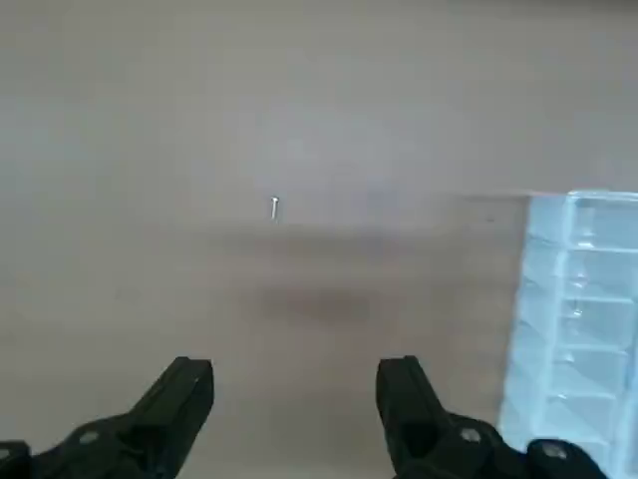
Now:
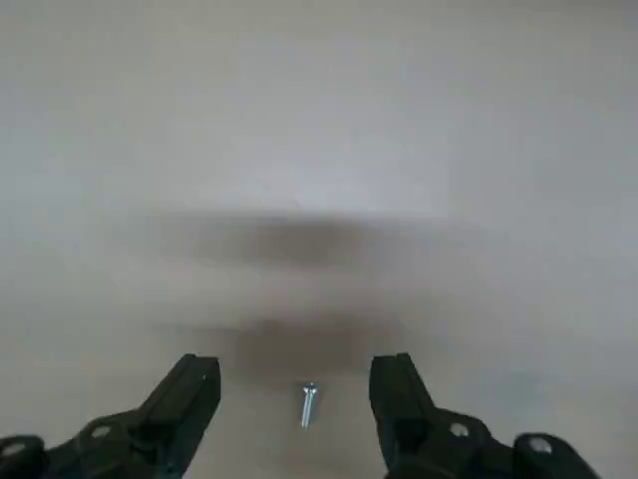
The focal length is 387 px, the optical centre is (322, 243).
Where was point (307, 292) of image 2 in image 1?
[272, 151]
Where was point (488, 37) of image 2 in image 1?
[356, 17]
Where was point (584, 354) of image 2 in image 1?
[413, 178]
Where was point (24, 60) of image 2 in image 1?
[129, 39]
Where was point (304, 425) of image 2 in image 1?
[274, 219]
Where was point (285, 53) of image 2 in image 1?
[256, 30]
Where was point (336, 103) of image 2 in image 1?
[282, 54]
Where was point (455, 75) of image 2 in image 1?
[340, 37]
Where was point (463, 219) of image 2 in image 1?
[347, 110]
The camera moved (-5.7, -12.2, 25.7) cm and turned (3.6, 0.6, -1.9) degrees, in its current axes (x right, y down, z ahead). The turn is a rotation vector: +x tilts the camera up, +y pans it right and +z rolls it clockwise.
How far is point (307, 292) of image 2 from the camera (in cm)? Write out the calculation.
In image 1: (272, 151)
Lens distortion: small
Without the rotation = (272, 151) rotated by (-3.6, -0.6, 1.9) degrees = (271, 175)
Disparity in y = 175 - 292 = -117 px
Pixels from centre = 175 - 243 = -68 px
Depth = (focal length × move down - pixels from centre × move ahead) / disparity = (387 × (-12.2) - (-68) × 25.7) / (-117) = (-4721.4 - (-1747.6)) / (-117) = -2973.8 / (-117) = 25.4 cm
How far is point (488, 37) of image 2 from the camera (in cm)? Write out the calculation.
In image 1: (356, 17)
Lens distortion: small
Without the rotation = (356, 17) rotated by (-3.6, -0.6, 1.9) degrees = (358, 50)
Disparity in x = 358 - 488 = -130 px
Pixels from centre = 358 - 322 = 36 px
Depth = (focal length × move right - pixels from centre × move ahead) / disparity = (387 × (-5.7) - 36 × 25.7) / (-130) = (-2205.9 - 925.2) / (-130) = -3131.1 / (-130) = 24.1 cm
